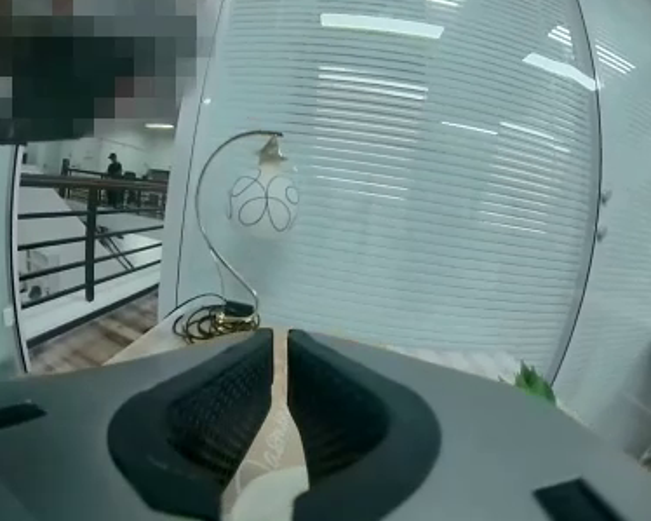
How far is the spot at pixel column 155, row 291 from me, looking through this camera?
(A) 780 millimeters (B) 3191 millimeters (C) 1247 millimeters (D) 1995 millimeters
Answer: D
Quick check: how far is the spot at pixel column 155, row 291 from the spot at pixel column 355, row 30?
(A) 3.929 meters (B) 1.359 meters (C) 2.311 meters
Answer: C
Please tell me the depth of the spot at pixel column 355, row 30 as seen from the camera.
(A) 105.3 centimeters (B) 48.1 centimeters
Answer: B
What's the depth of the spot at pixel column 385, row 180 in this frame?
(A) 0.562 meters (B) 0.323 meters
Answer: A
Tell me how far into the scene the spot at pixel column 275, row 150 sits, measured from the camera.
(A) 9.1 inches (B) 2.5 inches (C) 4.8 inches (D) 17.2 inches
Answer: D
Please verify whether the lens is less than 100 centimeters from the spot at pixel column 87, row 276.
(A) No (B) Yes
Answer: A
